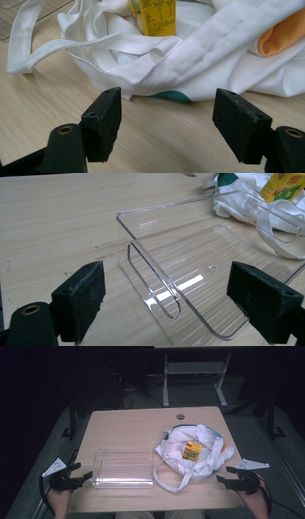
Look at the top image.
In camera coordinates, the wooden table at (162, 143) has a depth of 5.8 inches.
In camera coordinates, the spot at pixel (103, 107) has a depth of 2.9 inches.
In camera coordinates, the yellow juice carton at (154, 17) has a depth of 6.9 inches.
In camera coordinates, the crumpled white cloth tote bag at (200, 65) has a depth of 5.7 inches.
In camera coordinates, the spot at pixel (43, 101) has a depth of 7.2 inches.
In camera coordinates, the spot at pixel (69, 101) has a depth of 7.1 inches.
